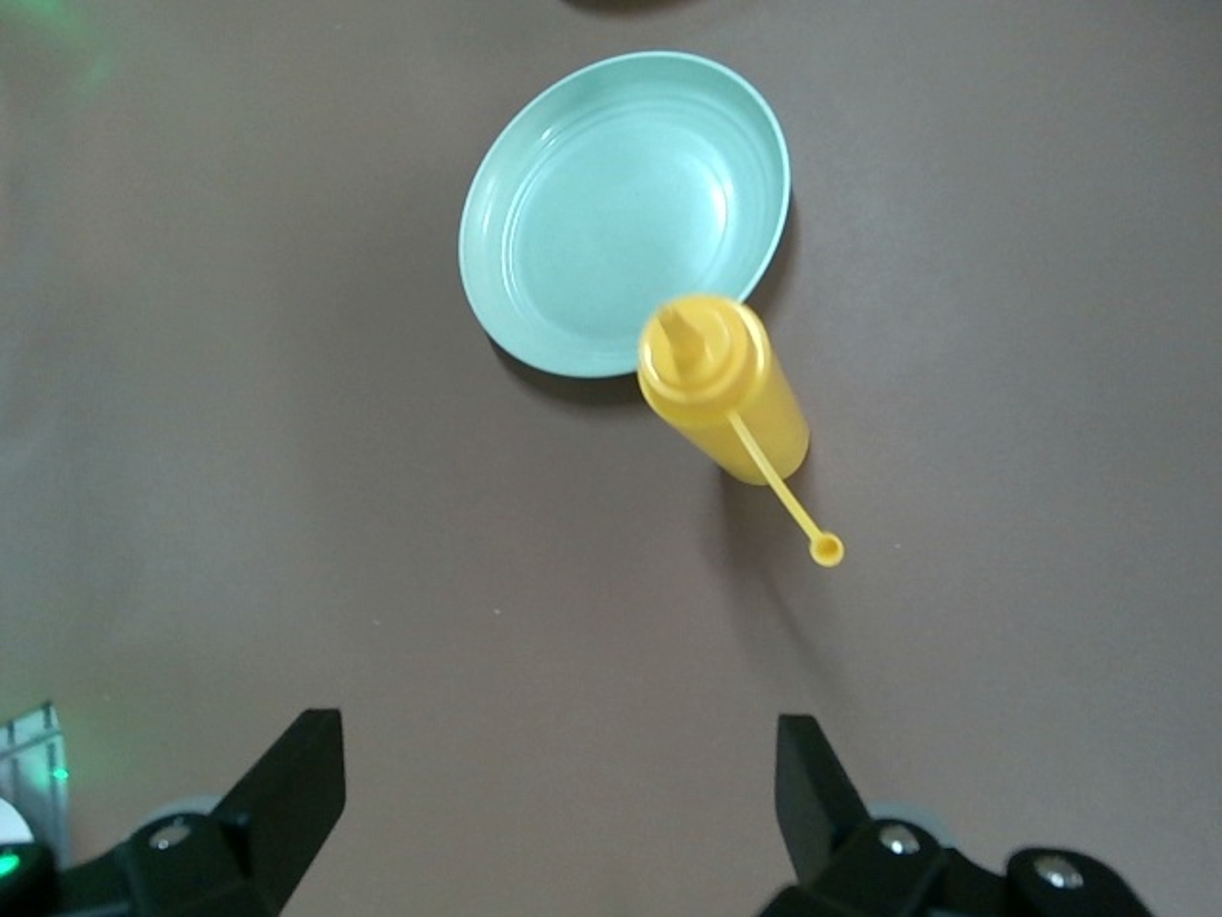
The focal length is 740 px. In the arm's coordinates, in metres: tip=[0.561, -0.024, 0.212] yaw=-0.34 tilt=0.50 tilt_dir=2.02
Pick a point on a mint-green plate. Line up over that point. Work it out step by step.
Mint-green plate: at (631, 191)
Going straight down, the gripper lands at: (749, 675)
Error right in the image ≈ -0.055 m
Error up in the image ≈ 0.276 m
Image right, in the arm's axes = (cos(yaw), sin(yaw)) = (cos(-0.34), sin(-0.34)) = (0.943, -0.333)
Image up, in the arm's axes = (-sin(yaw), cos(yaw)) = (0.333, 0.943)
Move = error right × image right + error up × image up = -0.055 × (0.943, -0.333) + 0.276 × (0.333, 0.943) = (0.040, 0.279) m
Target = tip + move = (0.561, -0.024) + (0.040, 0.279) = (0.601, 0.255) m
Distance to move = √(0.040² + 0.279²) = 0.282 m
Lined up to begin with (within 0.02 m)? 0.282 ≥ 0.02, so no
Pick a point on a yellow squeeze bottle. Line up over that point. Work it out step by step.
Yellow squeeze bottle: at (711, 377)
Going straight down, the gripper lands at: (749, 675)
Error right in the image ≈ 0.021 m, after correcting for the viewing angle (in raw pixels, the point is left of the landing spot)
Error up in the image ≈ 0.101 m
Image right, in the arm's axes = (cos(yaw), sin(yaw)) = (cos(-0.34), sin(-0.34)) = (0.943, -0.333)
Image up, in the arm's axes = (-sin(yaw), cos(yaw)) = (0.333, 0.943)
Move = error right × image right + error up × image up = 0.021 × (0.943, -0.333) + 0.101 × (0.333, 0.943) = (0.053, 0.088) m
Target = tip + move = (0.561, -0.024) + (0.053, 0.088) = (0.614, 0.064) m
Distance to move = √(0.053² + 0.088²) = 0.103 m
Lined up to begin with (within 0.02 m)? 0.103 ≥ 0.02, so no
